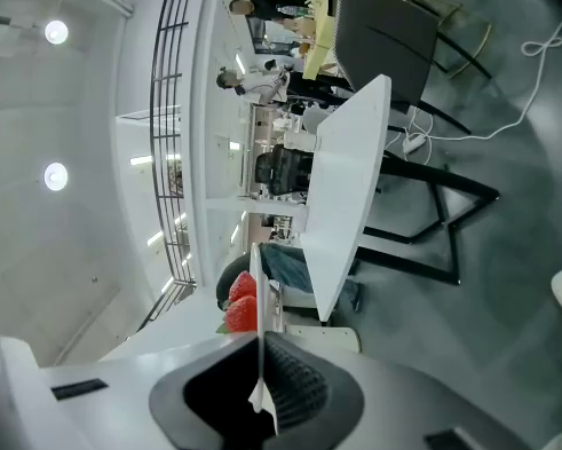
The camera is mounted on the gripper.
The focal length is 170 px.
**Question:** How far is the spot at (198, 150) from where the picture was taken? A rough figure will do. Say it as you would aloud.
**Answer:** Ten feet

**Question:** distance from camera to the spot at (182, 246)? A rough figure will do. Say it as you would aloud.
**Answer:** Fourteen feet

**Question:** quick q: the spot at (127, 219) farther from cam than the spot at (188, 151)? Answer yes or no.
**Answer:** Yes

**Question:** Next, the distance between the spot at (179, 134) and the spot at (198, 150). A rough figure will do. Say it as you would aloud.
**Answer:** Two feet

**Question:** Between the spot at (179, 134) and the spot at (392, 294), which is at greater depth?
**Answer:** The spot at (179, 134)

